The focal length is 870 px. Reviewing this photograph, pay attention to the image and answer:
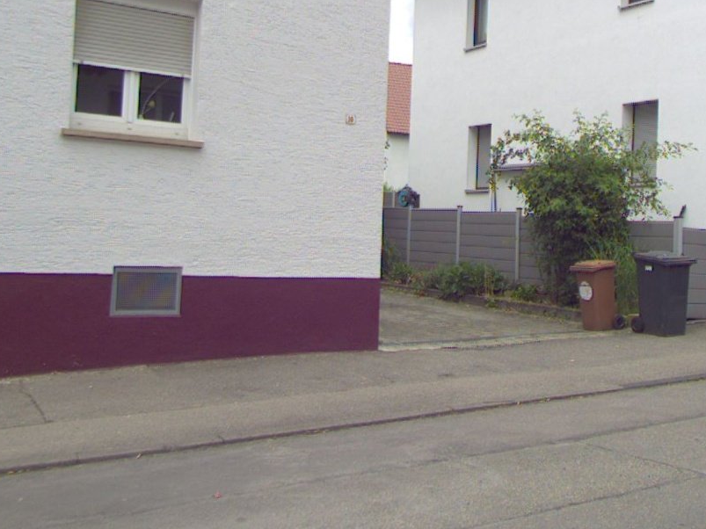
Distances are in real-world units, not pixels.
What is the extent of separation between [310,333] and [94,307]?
2.30m

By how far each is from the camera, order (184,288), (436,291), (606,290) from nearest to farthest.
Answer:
(184,288), (606,290), (436,291)

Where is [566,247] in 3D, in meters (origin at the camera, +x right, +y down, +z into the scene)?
(3.31, -0.26, 13.37)

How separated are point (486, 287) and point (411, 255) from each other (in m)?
2.38

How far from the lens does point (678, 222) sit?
12273 millimetres

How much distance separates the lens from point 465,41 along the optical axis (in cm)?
1999

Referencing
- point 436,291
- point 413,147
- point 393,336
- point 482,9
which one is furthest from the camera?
point 413,147

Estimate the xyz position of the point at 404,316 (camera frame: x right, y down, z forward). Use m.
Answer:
(0.74, 0.71, 12.44)

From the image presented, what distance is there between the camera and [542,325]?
11531 mm

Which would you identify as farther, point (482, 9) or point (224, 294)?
point (482, 9)

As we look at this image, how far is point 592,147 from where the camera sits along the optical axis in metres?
14.2

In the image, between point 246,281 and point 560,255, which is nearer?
point 246,281

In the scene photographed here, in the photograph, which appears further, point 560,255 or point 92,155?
point 560,255

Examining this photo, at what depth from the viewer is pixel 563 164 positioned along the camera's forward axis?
43.2 ft

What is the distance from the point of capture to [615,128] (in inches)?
523

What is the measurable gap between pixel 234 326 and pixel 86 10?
3325 millimetres

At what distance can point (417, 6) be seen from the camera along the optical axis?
21.9 metres

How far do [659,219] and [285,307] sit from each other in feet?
20.0

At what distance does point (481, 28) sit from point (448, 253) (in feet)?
19.0

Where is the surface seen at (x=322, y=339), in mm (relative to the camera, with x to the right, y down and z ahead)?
(-329, 774, 9491)

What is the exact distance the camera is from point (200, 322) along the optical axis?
28.9 ft

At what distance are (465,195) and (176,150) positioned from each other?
1236 cm

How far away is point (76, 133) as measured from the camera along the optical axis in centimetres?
806
